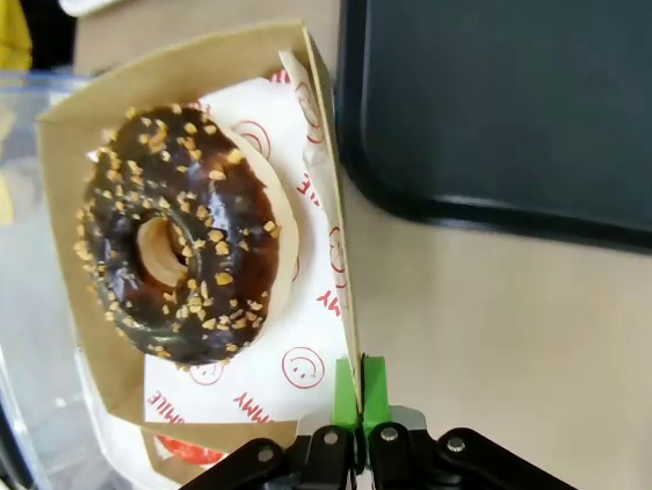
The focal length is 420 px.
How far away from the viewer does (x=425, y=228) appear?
266 mm

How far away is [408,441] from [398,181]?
7.61 inches

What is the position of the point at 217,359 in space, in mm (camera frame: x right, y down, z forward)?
(-36, 38, 133)

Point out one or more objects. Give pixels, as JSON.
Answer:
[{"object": "chocolate donut", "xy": [180, 251]}]

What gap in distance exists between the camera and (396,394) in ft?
0.980

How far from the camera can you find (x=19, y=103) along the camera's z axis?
19.6 centimetres

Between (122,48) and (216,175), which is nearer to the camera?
(216,175)

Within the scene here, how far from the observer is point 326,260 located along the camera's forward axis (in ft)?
0.456

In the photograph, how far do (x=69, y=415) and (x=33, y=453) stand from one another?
0.231m

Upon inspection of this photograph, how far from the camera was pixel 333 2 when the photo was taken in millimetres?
256

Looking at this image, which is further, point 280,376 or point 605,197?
point 605,197

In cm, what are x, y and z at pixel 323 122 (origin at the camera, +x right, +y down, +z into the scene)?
(-0.1, -3.7, 12.4)

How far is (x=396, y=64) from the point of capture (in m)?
0.249

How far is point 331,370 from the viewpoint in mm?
147

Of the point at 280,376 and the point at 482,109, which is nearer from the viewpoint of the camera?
the point at 280,376

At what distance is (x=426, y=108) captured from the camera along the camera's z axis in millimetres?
249

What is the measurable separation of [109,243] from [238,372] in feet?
0.222

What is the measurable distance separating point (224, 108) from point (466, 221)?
169 millimetres
